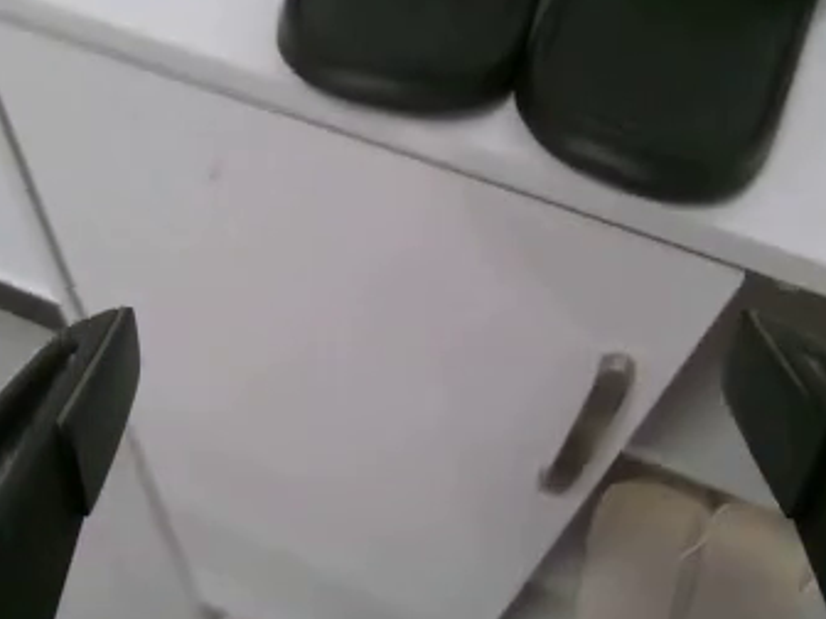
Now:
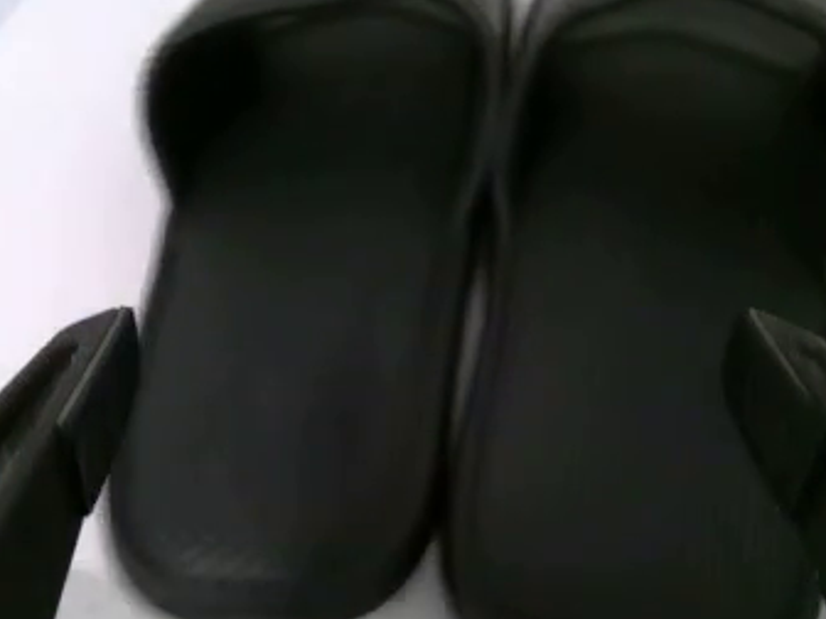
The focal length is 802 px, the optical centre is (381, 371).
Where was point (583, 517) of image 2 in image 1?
[628, 72]
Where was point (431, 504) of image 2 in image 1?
[521, 57]
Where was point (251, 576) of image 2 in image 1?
[394, 67]
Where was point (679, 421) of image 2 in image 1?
[699, 37]
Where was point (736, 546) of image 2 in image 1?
[728, 102]
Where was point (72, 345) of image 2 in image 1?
on the gripper
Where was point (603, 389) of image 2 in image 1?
[649, 14]
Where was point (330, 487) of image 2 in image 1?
[453, 32]
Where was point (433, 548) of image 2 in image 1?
[515, 94]
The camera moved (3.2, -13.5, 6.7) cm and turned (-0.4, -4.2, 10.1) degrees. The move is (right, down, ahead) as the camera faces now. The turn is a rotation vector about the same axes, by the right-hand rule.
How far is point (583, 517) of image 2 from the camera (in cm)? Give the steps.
Match in image 1: (628, 72)
Lens distortion: small
Without the rotation = (628, 72) rotated by (0.4, 4.2, -10.1) degrees = (635, 14)
Disparity in y = 14 - 517 = -503 px
Pixels from centre = 14 - 371 = -357 px
Depth = (focal length × move down - pixels from centre × move ahead) / disparity = (802 × (-13.5) - (-357) × 6.7) / (-503) = (-10827 - (-2391.9)) / (-503) = -8435.1 / (-503) = 16.8 cm
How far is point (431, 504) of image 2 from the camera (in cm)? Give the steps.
Match in image 1: (521, 57)
Lens distortion: small
Without the rotation = (521, 57) rotated by (0.4, 4.2, -10.1) degrees = (524, 21)
Disparity in y = 21 - 504 = -483 px
Pixels from centre = 21 - 371 = -350 px
Depth = (focal length × move down - pixels from centre × move ahead) / disparity = (802 × (-13.5) - (-350) × 6.7) / (-483) = (-10827 - (-2345)) / (-483) = -8482 / (-483) = 17.6 cm
